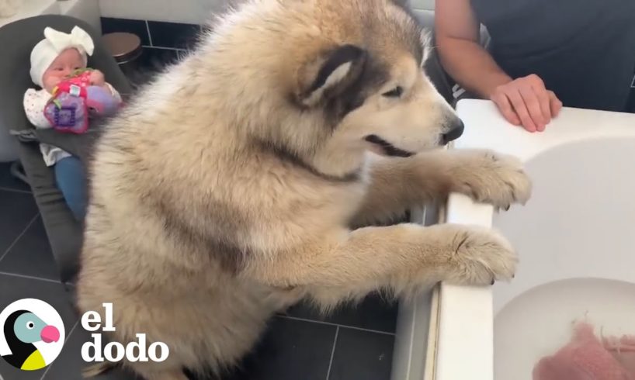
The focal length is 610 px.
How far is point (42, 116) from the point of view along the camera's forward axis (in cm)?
177

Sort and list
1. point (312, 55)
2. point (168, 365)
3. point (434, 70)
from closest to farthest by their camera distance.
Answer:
point (312, 55), point (168, 365), point (434, 70)

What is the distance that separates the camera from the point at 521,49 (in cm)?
150

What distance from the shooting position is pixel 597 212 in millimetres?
1355

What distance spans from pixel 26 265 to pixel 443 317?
4.80 ft

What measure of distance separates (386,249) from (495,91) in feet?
1.66

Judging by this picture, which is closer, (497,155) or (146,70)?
(497,155)

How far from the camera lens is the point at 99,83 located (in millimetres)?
1872

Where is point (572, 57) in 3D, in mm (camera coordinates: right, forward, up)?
(616, 1470, 321)

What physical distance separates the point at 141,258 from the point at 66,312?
0.72 metres

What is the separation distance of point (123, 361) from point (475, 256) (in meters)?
0.94

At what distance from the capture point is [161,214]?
1115 mm

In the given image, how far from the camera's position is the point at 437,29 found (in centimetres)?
159

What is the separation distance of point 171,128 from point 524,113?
2.33 ft

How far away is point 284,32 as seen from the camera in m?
0.94

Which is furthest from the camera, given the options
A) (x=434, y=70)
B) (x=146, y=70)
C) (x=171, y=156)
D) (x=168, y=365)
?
(x=146, y=70)

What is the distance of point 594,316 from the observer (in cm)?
147

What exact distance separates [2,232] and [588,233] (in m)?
1.76

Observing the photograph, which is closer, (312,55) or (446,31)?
(312,55)

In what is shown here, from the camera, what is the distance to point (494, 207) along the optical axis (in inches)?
44.6

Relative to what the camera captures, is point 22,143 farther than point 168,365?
Yes

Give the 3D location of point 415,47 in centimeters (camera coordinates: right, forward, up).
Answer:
(16, 99, 23)

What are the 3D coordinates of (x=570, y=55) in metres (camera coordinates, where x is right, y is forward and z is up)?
(0.61, 1.47, 0.32)
